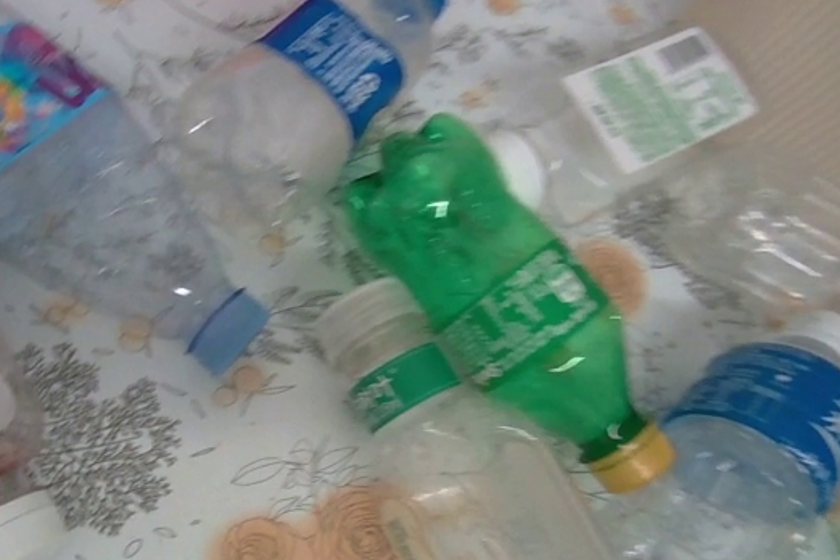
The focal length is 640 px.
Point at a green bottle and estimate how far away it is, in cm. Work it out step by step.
Location: (528, 325)
Endpoints: (383, 143), (651, 479)
Span in the image = sqrt((651 - 383)**2 + (479 - 143)**2) = 430 px
Physical span ~ 16.0 cm
Distance from the camera = focal length * physical span / span in the image = 640 * 16.0 / 430 = 23.8 cm
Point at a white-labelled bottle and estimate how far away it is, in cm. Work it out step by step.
Location: (490, 527)
Endpoints: (405, 558), (565, 476)
Span in the image = sqrt((565 - 405)**2 + (558 - 476)**2) = 180 px
Physical span ~ 6.1 cm
Distance from the camera = focal length * physical span / span in the image = 640 * 6.1 / 180 = 21.7 cm
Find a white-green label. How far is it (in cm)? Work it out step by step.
Location: (419, 374)
Endpoints: (356, 410), (446, 360)
Span in the image = sqrt((446 - 356)**2 + (410 - 360)**2) = 103 px
Physical span ~ 3.7 cm
Distance from the camera = focal length * physical span / span in the image = 640 * 3.7 / 103 = 23.0 cm
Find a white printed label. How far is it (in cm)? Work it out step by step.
Location: (668, 95)
Endpoints: (639, 50), (685, 148)
Span in the image = sqrt((685 - 639)**2 + (148 - 50)**2) = 108 px
Physical span ~ 5.2 cm
Distance from the camera = focal length * physical span / span in the image = 640 * 5.2 / 108 = 30.8 cm
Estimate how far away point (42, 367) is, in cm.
23.7
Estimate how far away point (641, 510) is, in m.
0.229
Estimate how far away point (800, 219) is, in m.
0.268
